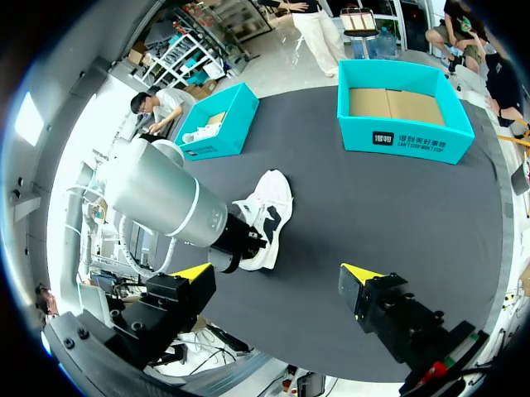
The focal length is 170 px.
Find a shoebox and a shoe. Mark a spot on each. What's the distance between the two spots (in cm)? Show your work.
Shoebox: at (236, 101), depth ≈ 58.5 cm
Shoe: at (267, 208), depth ≈ 46.2 cm
Difference across the image ≈ 43.8 cm
Depth difference = 58.5 - 46.2 = 12.3 cm
Total distance = √(difference across the image² + depth difference²) = √(43.8² + 12.3²) = 45.5 cm
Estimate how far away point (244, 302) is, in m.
0.471
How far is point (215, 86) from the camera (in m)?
2.879
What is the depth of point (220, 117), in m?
0.816
